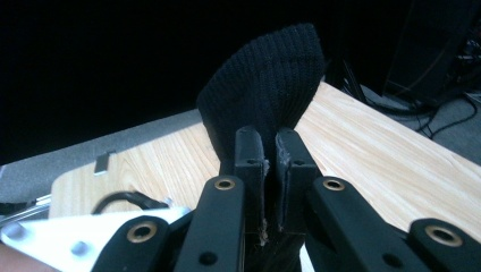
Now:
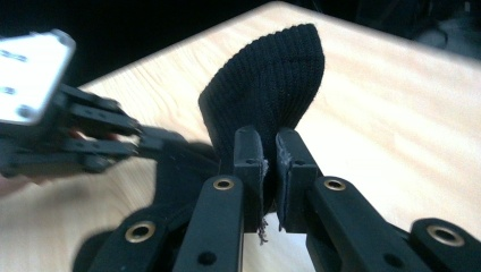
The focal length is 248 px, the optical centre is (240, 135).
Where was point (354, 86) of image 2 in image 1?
[398, 195]
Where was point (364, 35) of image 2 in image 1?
[406, 135]
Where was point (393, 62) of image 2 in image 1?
[437, 172]
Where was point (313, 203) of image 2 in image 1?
on the gripper
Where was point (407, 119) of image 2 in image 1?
hidden
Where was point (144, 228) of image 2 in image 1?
on the gripper
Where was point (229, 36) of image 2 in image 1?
hidden
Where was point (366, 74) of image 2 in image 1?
[411, 182]
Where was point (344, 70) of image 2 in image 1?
[387, 174]
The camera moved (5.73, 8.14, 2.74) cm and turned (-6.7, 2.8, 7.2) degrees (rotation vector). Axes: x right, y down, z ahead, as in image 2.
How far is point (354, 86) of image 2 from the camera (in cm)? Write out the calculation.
Match in image 1: (398, 195)
Lens distortion: small
Corrected for the turn = (398, 195) rotated by (6.7, -2.8, -7.2) degrees = (383, 145)
Disparity in y = 145 - 86 = 59 px
Pixels from centre = 145 - 135 = 10 px
Depth = (focal length * move down - pixels from centre * move ahead) / disparity = (248 * 8.14 - 10 * 2.74) / 59 = (2018.72 - 27.4) / 59 = 1991.32 / 59 = 33.8 cm
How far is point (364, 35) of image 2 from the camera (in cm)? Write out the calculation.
Match in image 1: (406, 135)
Lens distortion: small
Corrected for the turn = (406, 135) rotated by (6.7, -2.8, -7.2) degrees = (388, 87)
Disparity in y = 87 - 35 = 52 px
Pixels from centre = 87 - 135 = -48 px
Depth = (focal length * move down - pixels from centre * move ahead) / disparity = (248 * 8.14 - (-48) * 2.74) / 52 = (2018.72 - (-131.52)) / 52 = 2150.24 / 52 = 41.4 cm
